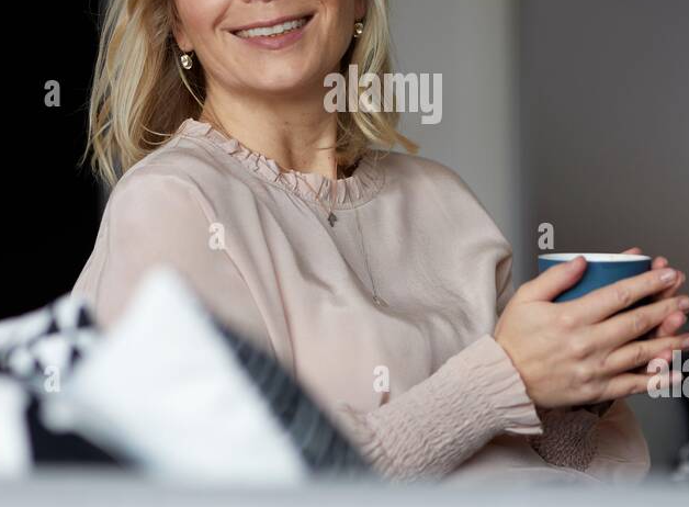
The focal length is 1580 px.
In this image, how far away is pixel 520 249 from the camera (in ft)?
18.3

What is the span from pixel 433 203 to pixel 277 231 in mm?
309

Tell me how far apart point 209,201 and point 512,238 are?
14.1 feet

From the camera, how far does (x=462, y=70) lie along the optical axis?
18.4 ft

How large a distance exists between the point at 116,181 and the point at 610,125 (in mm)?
4690

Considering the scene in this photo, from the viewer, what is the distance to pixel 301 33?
1.54 metres

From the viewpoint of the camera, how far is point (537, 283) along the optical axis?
1226mm

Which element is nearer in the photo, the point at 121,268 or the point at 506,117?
the point at 121,268

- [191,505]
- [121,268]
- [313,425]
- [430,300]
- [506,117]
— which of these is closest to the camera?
[191,505]

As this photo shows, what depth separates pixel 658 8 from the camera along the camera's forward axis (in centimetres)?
597

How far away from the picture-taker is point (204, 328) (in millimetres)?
780

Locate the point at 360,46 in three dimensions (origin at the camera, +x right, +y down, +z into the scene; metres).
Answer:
(0.02, -0.22, 1.69)

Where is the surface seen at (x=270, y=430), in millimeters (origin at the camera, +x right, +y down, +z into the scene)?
(-36, 86, 776)

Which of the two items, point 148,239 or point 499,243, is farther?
point 499,243

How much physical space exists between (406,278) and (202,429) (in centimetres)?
80

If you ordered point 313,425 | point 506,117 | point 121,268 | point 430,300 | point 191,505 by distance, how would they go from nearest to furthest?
point 191,505 < point 313,425 < point 121,268 < point 430,300 < point 506,117

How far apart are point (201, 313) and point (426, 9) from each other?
495cm

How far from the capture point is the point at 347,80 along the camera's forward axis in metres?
1.68

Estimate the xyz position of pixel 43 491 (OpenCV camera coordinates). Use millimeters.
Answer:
(-127, 100, 675)

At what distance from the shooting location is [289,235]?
1438 mm

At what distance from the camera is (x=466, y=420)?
1.22 metres

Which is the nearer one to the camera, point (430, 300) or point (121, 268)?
point (121, 268)

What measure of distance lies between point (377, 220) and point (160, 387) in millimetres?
827
